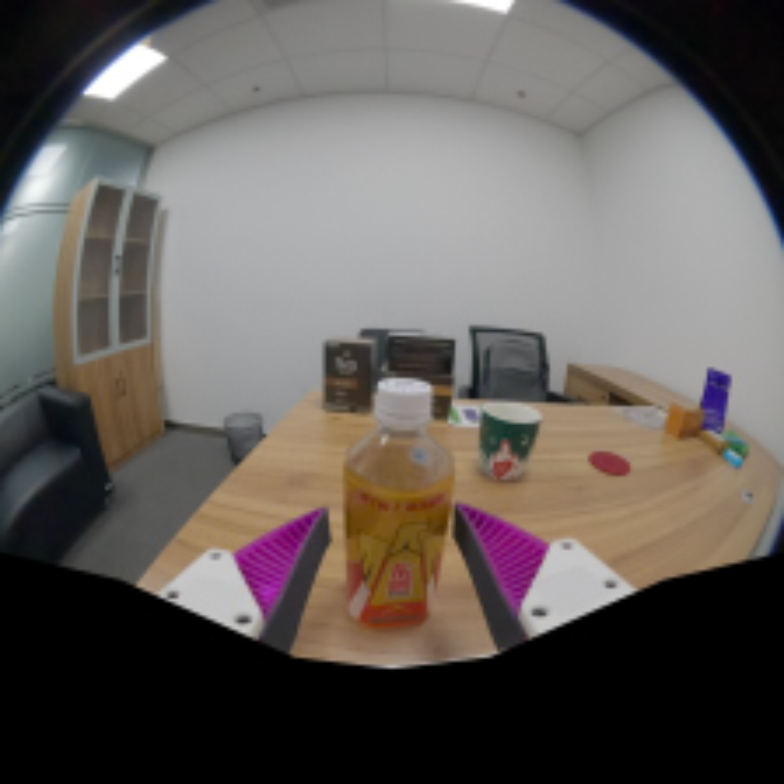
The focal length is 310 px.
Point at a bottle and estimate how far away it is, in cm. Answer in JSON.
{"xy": [400, 512], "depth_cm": 14.7}
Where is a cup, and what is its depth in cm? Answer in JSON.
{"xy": [509, 442], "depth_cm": 37.5}
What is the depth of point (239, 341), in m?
1.79
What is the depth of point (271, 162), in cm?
144.3
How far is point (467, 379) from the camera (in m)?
1.85
